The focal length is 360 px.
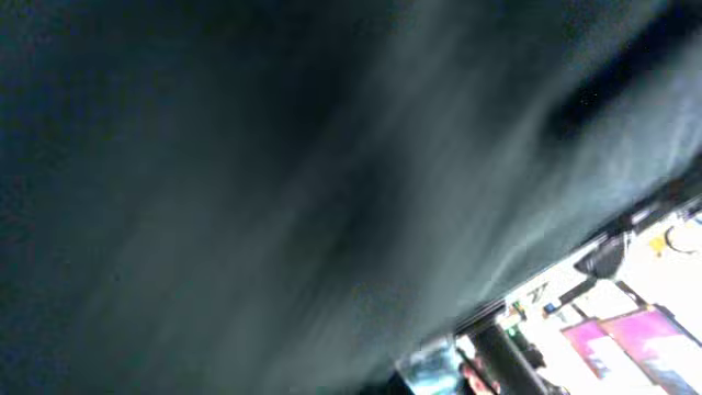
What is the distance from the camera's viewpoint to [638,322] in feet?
2.897

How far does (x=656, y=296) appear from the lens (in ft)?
2.886

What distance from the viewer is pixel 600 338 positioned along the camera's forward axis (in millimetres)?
930

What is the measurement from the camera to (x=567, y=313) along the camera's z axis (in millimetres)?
1008
